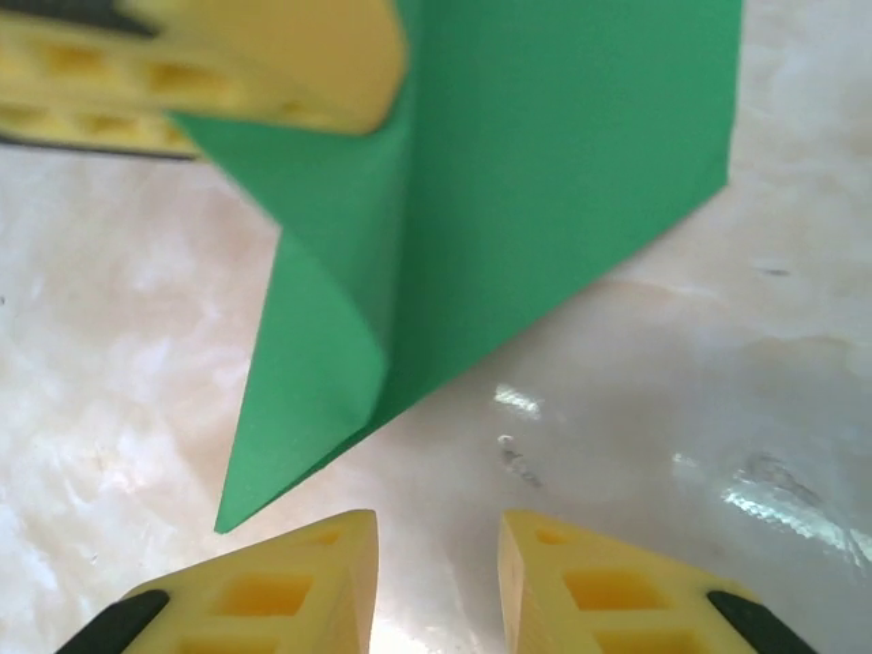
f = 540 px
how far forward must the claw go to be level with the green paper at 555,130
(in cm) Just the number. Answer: 6.8
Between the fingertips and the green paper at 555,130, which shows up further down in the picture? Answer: the fingertips
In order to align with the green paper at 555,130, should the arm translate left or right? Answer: right
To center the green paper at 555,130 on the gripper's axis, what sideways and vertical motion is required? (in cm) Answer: 2.8 to the right, 6.0 up
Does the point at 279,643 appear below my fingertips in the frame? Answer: yes
